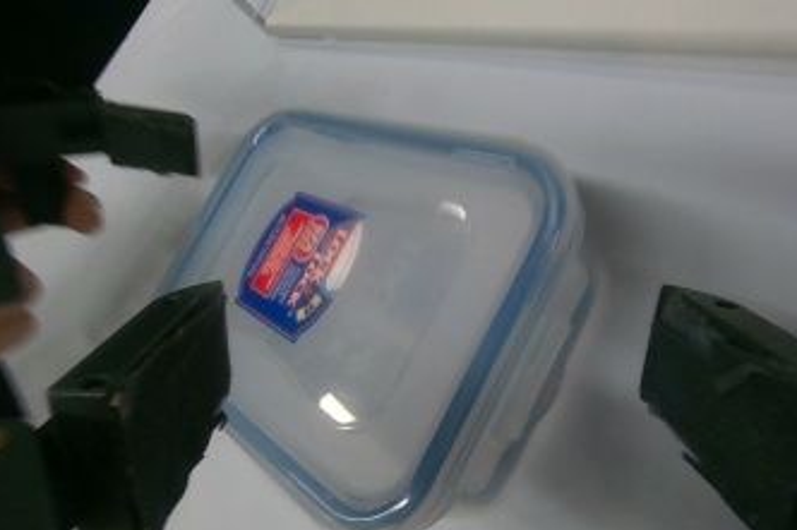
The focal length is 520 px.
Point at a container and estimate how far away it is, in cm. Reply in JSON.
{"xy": [390, 236], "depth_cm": 12.6}
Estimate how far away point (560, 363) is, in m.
0.142
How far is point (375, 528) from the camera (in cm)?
10.2
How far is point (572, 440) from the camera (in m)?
0.133
